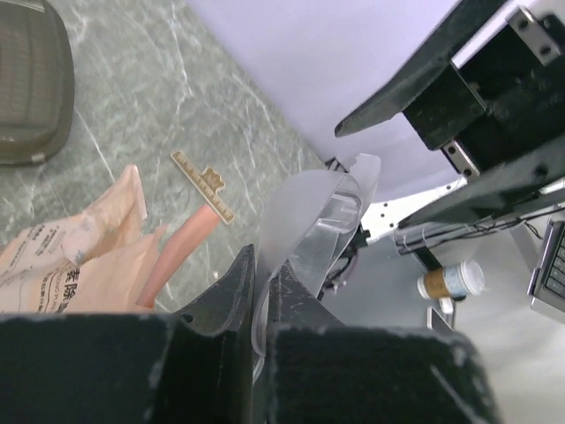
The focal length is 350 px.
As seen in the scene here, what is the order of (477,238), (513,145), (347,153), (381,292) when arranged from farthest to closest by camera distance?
(477,238), (347,153), (381,292), (513,145)

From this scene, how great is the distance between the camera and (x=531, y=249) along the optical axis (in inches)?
30.39

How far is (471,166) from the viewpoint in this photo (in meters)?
0.24

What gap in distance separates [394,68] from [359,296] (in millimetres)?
477

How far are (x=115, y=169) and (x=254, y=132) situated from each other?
31.0 centimetres

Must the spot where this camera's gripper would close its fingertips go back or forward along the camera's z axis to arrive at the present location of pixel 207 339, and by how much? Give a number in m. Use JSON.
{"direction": "back", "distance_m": 0.107}

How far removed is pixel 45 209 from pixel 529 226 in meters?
0.89

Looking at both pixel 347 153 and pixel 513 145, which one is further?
pixel 347 153

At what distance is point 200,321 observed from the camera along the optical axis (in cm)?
7.1

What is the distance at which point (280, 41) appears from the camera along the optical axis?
747 millimetres

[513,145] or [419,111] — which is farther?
[419,111]

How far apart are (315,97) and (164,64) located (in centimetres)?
33.6

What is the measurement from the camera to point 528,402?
4.003ft

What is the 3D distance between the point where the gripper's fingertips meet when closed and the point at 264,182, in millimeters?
548

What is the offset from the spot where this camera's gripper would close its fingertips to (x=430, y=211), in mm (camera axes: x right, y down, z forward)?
(93, -19, 52)

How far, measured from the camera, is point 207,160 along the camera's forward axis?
0.62m

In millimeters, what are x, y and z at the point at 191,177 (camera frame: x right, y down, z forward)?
(-150, -60, 575)

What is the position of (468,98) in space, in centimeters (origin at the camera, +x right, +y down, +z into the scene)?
(12.4, -7.7, 22.7)

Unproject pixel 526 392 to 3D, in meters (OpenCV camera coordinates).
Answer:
(0.868, 0.631, 1.211)

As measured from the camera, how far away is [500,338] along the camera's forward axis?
114.0cm

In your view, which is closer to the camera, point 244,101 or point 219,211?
point 219,211

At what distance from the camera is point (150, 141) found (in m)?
0.56

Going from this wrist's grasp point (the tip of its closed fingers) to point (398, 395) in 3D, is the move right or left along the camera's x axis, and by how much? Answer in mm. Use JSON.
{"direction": "right", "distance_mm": 16}

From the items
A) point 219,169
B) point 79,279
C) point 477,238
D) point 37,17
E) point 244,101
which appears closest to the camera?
point 79,279

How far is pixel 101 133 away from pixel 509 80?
0.51 meters

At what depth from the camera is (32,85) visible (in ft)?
1.30

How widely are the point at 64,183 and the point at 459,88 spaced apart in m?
0.46
